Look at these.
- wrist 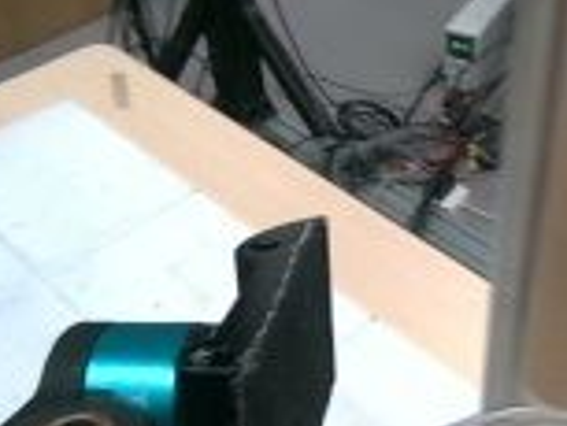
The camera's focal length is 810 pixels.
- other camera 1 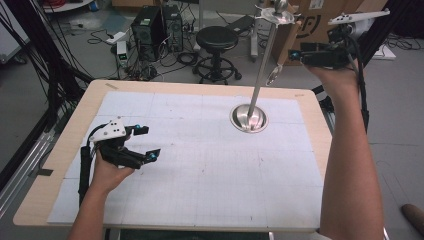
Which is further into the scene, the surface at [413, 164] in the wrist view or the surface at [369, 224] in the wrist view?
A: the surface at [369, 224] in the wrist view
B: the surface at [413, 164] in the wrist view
B

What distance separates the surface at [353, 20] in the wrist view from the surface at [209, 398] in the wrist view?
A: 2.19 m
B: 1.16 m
A

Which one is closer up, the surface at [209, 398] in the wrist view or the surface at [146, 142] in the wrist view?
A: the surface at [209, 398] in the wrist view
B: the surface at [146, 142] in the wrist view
A

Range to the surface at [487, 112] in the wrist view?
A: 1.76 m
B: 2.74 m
A

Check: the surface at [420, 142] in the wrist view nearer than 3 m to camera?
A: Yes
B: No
A

